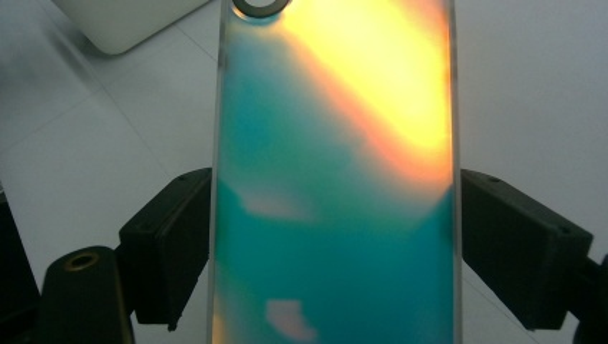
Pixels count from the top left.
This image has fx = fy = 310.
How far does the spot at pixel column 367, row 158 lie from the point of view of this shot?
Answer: about 8 cm
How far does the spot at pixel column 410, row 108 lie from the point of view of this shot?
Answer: about 8 cm
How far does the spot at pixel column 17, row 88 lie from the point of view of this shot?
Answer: about 30 cm
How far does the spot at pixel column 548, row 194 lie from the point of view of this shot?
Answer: about 18 cm
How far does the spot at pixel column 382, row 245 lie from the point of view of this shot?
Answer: about 8 cm
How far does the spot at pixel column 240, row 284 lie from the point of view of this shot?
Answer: about 8 cm
